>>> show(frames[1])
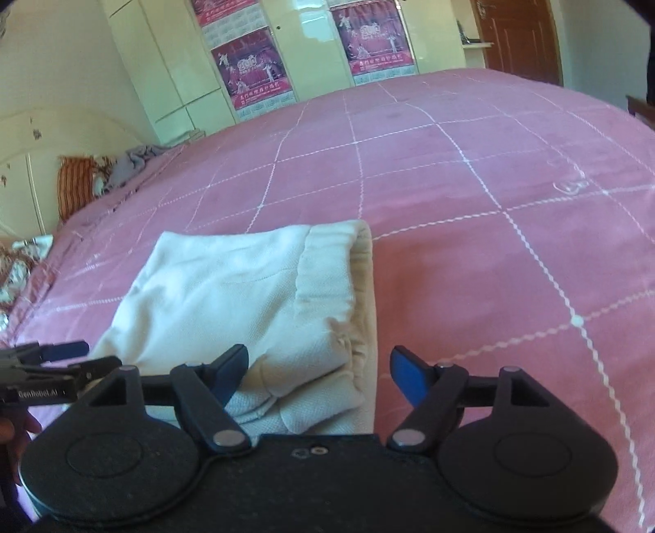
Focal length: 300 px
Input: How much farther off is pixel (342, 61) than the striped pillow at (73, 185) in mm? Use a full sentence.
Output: The front-to-back separation from the striped pillow at (73, 185) back to pixel (342, 61) is 531 millimeters.
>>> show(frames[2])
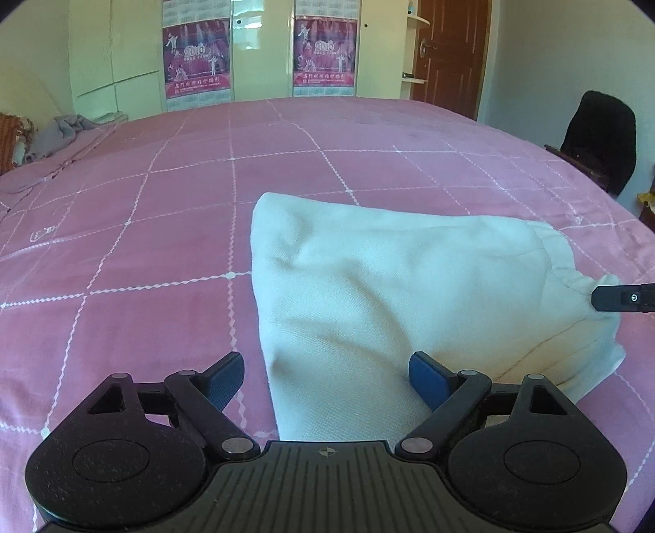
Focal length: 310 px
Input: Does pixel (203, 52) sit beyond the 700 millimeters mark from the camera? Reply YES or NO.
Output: YES
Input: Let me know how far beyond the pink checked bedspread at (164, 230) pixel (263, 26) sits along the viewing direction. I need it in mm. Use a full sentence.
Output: The range offset of pixel (263, 26) beyond the pink checked bedspread at (164, 230) is 901 millimeters.
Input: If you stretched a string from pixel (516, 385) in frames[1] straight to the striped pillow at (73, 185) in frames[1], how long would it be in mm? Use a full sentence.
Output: A straight line from pixel (516, 385) in frames[1] to the striped pillow at (73, 185) in frames[1] would be 1486 millimeters long.
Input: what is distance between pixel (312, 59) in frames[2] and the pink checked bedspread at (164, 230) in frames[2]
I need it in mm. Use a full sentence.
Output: Going straight from pixel (312, 59) in frames[2] to the pink checked bedspread at (164, 230) in frames[2] covers 1714 millimeters.
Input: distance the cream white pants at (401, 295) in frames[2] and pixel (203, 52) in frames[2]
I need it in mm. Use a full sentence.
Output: The distance separating the cream white pants at (401, 295) in frames[2] and pixel (203, 52) in frames[2] is roughly 1822 millimeters.
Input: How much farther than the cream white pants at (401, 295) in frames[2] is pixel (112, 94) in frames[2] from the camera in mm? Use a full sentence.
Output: Depth-wise, pixel (112, 94) in frames[2] exceeds the cream white pants at (401, 295) in frames[2] by 971 millimeters.
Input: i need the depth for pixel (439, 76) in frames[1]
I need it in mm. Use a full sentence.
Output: From the lens, pixel (439, 76) in frames[1] is about 894 millimeters away.
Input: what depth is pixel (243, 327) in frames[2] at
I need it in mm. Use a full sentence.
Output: The distance from the camera to pixel (243, 327) in frames[2] is 242 millimeters.
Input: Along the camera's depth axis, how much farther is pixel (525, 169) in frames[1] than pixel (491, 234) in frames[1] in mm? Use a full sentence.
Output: The extra depth of pixel (525, 169) in frames[1] over pixel (491, 234) in frames[1] is 60 millimeters.
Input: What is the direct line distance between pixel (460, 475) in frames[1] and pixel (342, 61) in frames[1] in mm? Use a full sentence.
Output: The estimated distance from pixel (342, 61) in frames[1] to pixel (460, 475) in frames[1] is 1961 millimeters.
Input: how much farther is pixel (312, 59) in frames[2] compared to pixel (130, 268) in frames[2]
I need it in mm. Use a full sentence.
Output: Along the depth axis, pixel (312, 59) in frames[2] lies beyond pixel (130, 268) in frames[2] by 1190 millimeters.
